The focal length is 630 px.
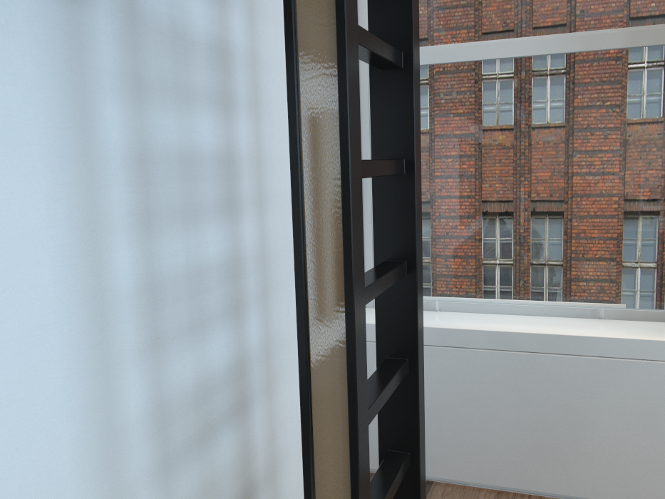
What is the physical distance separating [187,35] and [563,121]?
5.54ft

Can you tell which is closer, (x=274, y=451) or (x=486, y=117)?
(x=274, y=451)

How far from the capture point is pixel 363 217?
118 inches

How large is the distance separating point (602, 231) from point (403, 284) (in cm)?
135

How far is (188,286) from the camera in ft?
5.30

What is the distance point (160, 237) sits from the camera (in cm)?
150

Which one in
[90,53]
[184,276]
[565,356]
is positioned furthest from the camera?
[565,356]

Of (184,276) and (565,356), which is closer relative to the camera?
(184,276)

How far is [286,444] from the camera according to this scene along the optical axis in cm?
220

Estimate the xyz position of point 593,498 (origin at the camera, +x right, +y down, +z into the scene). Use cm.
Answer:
(103, 98, 248)

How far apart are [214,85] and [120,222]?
545 mm

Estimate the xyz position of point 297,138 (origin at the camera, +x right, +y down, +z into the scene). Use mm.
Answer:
(-65, -205, 1170)

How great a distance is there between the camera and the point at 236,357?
186cm

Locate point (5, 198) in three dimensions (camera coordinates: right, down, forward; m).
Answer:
(-0.56, -0.09, 1.09)

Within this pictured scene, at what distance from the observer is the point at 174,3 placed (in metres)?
1.54

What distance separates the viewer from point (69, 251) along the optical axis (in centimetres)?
123

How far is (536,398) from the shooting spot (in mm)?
2500

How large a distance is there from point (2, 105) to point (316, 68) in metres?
0.54

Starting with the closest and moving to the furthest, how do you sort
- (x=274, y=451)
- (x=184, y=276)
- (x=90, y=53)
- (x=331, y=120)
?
(x=331, y=120), (x=90, y=53), (x=184, y=276), (x=274, y=451)

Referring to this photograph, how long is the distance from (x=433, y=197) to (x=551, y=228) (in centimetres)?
53

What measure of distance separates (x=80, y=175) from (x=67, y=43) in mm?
252

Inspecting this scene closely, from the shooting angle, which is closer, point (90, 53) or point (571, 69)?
point (90, 53)

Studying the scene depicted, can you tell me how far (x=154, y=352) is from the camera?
4.87 feet
